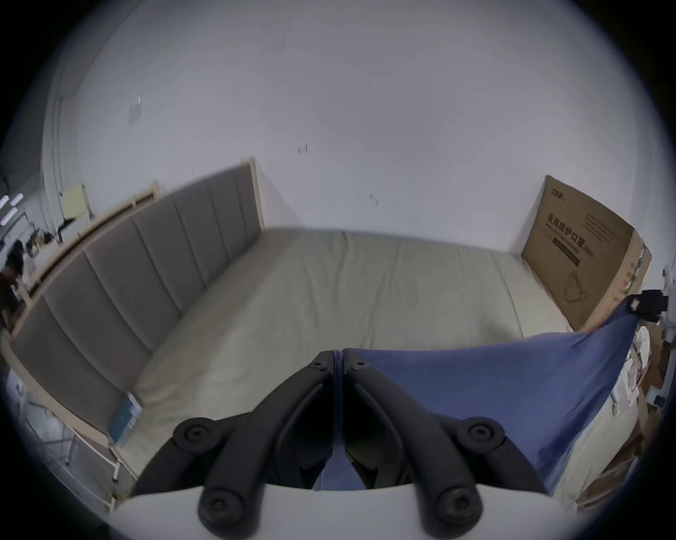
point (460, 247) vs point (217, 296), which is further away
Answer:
Point (460, 247), I'd say.
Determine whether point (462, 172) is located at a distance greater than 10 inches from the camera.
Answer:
yes
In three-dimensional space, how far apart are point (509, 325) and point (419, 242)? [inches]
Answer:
They're about 21.9 inches apart.
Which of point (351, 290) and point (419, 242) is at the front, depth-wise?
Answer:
The nearer one is point (351, 290).
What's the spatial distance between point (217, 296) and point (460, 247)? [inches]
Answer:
roughly 42.4 inches
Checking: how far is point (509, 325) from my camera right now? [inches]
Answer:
Estimated at 18.8 inches.
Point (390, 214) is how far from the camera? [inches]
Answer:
It's 36.0 inches away.
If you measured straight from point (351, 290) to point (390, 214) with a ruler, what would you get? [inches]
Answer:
Close to 19.1 inches.
